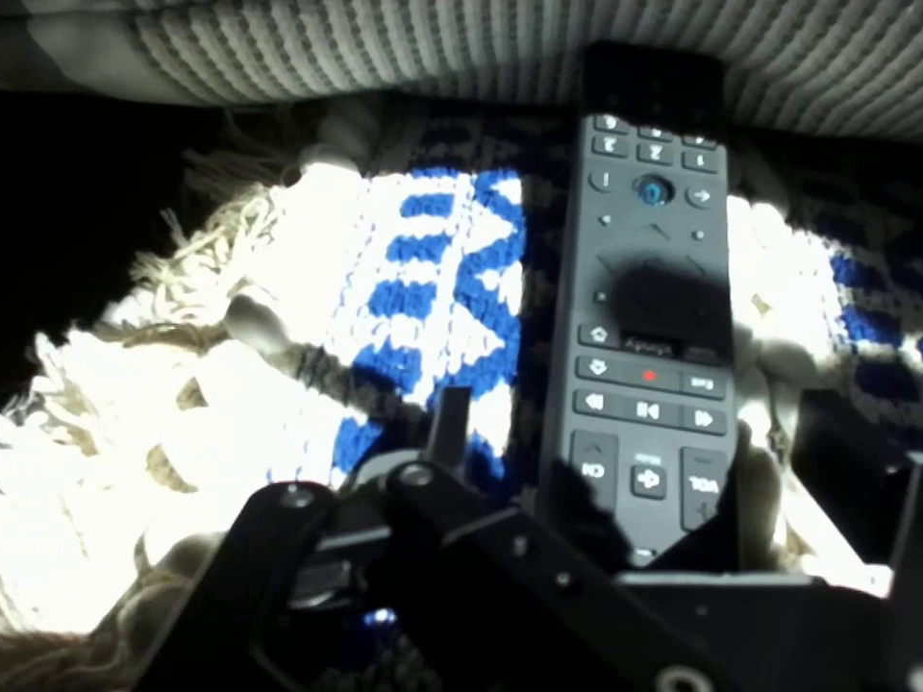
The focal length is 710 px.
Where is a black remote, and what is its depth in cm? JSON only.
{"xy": [642, 424], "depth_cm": 15.8}
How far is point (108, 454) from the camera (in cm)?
16.5
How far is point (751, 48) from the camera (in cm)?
18.7
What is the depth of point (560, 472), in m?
0.15
